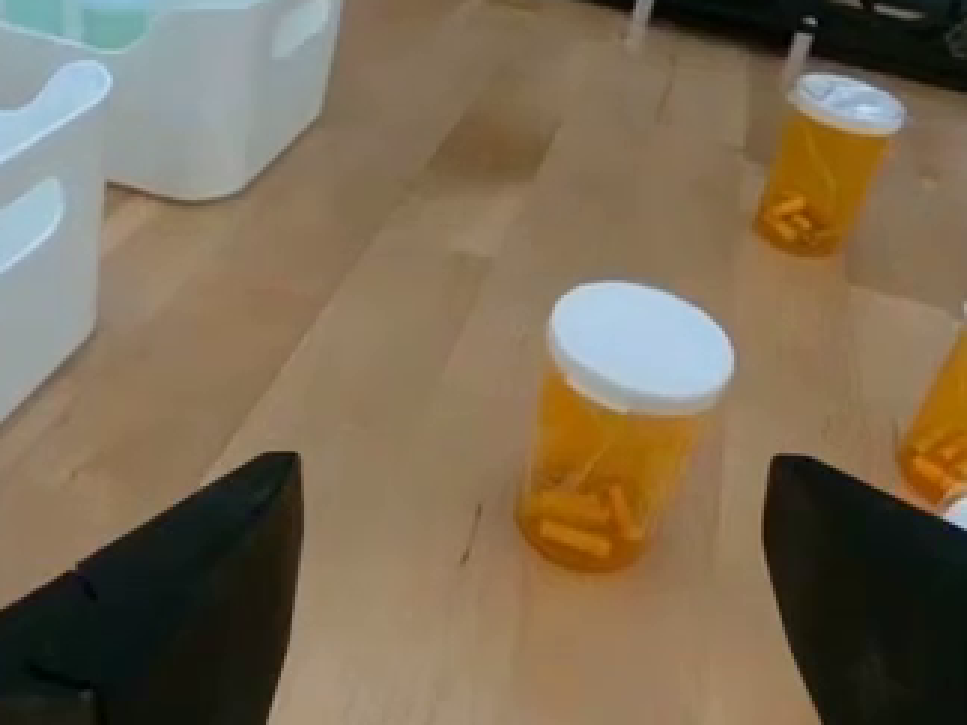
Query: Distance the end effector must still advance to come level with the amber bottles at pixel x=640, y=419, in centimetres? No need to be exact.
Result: 11 centimetres in the pointing direction.
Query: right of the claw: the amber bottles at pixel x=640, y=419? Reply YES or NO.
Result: YES.
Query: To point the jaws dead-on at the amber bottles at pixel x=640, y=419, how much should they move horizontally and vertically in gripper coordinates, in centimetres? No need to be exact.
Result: Move 4 centimetres right and 4 centimetres down.
